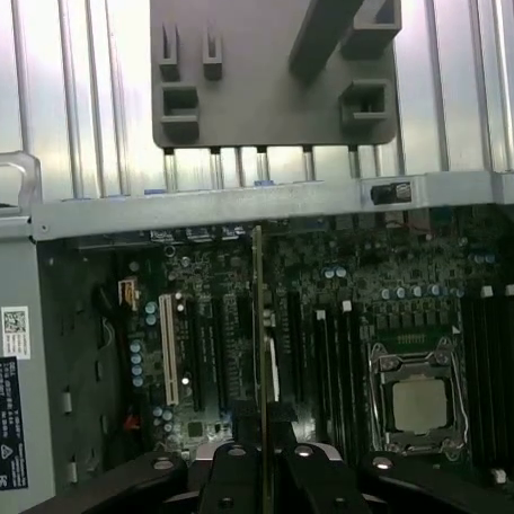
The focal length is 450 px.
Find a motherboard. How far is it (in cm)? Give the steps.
Pixel: (388, 308)
Edges: (129, 372), (512, 347)
Size in pixels = √((512 − 129)² + (372 − 347)²) = 384 px
Actual size ≈ 31.5 cm
Distance from the camera = focal length × actual size / size in pixels = 450 × 31.5 / 384 = 36.9 cm
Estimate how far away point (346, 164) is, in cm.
38.4
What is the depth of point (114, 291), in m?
0.330
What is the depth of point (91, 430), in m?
0.279
